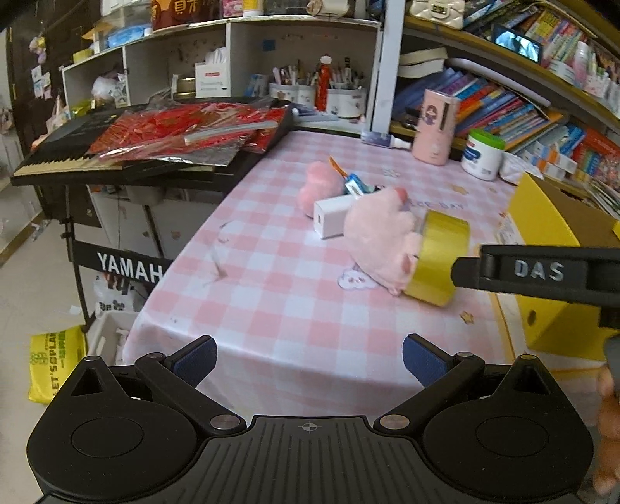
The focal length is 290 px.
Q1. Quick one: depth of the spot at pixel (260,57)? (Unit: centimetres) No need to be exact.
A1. 77 cm

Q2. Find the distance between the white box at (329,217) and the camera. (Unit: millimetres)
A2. 331 mm

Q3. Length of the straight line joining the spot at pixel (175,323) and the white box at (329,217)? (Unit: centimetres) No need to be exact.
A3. 20 cm

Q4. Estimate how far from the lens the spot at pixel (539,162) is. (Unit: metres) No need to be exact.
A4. 0.59 m

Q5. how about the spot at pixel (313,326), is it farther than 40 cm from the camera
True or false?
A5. False

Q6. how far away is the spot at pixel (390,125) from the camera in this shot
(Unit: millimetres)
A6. 641 mm

